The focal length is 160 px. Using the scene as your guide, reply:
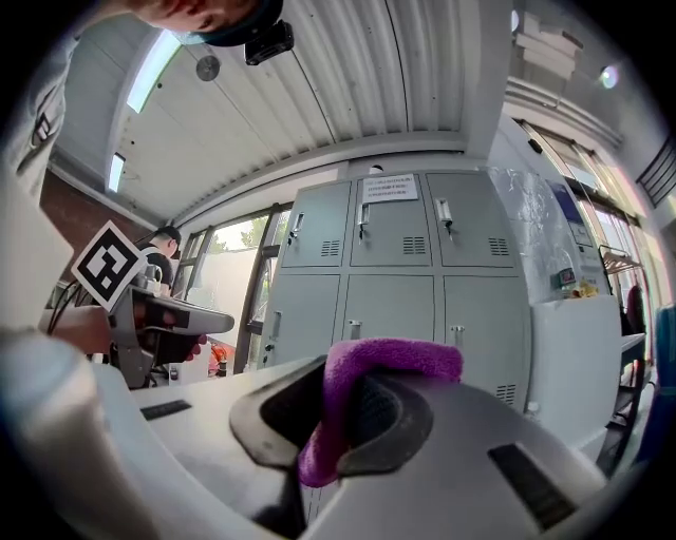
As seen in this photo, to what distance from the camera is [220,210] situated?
2077 mm

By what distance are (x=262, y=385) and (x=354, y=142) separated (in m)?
1.850

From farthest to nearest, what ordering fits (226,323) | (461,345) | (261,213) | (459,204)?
(261,213)
(459,204)
(461,345)
(226,323)

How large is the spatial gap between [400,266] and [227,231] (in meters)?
2.758

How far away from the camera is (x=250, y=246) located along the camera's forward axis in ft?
6.231

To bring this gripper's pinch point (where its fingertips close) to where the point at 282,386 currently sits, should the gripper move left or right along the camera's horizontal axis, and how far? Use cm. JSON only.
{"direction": "left", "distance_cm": 1.8}

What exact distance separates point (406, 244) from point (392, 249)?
49mm

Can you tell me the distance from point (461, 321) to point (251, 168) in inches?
96.19

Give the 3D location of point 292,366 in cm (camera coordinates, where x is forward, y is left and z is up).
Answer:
(8.9, 2.8, -5.8)

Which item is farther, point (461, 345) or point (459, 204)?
point (459, 204)

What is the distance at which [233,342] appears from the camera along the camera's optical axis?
4.880 feet

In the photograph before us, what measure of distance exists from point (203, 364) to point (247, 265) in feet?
3.866

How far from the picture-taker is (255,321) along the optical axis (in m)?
1.473

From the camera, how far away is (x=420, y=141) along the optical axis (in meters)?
1.088

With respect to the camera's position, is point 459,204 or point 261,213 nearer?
point 459,204

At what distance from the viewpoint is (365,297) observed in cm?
47.7

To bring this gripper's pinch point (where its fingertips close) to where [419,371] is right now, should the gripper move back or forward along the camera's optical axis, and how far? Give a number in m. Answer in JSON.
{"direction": "back", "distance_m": 0.030}

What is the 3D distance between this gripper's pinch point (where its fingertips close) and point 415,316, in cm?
38.5

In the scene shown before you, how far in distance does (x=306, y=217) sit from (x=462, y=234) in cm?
60.4

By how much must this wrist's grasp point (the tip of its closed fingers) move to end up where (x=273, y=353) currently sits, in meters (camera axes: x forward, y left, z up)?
(0.408, 0.223, -0.233)

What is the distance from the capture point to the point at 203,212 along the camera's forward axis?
224.1 centimetres

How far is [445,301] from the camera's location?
0.397 metres

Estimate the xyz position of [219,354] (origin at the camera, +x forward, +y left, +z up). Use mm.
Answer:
(1391, 1284, -882)

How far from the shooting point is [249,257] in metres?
1.824

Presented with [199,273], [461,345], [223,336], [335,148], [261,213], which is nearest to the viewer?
[461,345]

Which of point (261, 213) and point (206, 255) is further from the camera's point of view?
point (206, 255)

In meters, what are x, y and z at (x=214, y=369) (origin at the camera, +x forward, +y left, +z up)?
(1.242, 1.247, -0.977)
